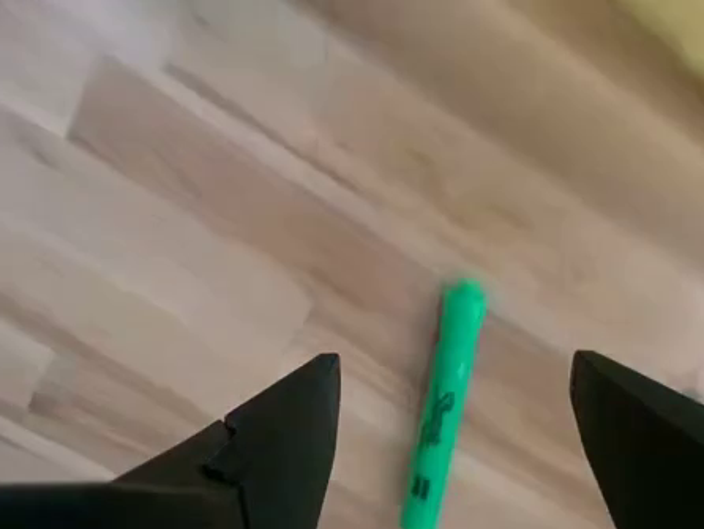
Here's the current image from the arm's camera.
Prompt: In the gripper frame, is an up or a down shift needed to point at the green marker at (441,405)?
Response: Down

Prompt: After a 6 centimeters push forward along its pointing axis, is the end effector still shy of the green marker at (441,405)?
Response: Yes

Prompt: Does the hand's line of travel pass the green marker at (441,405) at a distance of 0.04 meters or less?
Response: No

